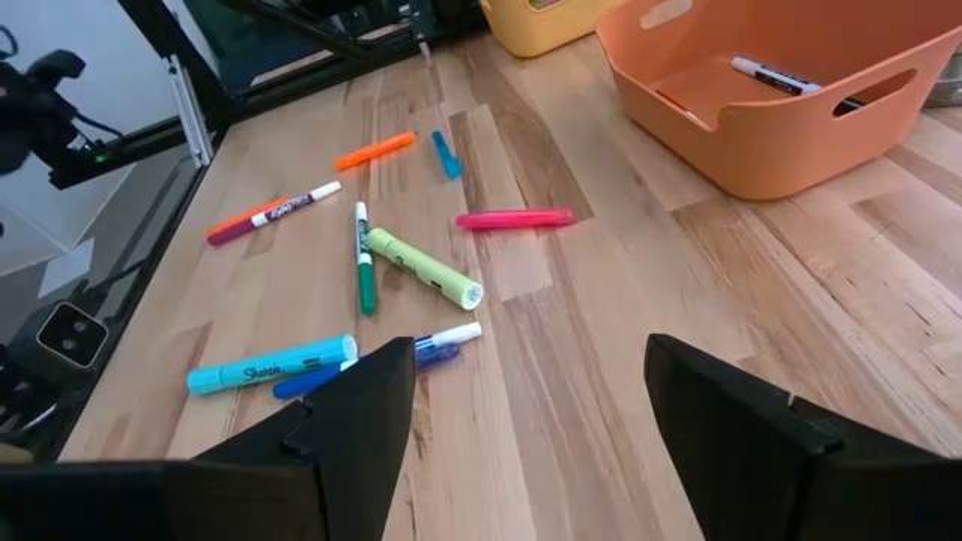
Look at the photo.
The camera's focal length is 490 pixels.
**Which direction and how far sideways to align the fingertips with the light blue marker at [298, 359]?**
Left by 13.4 cm.

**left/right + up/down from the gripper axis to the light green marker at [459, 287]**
Left by 3.1 cm; down by 6.4 cm.

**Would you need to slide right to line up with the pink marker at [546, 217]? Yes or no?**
Yes.

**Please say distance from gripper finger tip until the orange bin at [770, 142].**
22.6 cm.

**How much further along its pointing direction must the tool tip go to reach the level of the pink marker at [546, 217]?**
24.4 cm.

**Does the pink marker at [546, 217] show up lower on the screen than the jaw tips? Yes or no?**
No.

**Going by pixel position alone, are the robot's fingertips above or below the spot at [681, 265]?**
Below.

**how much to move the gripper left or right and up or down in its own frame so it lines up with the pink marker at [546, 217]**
Right by 2.9 cm; down by 3.1 cm.

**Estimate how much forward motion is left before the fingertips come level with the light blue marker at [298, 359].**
17.7 cm.

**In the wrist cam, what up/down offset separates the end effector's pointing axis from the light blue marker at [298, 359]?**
Down by 10.8 cm.

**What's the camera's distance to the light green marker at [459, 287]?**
31.3 cm.

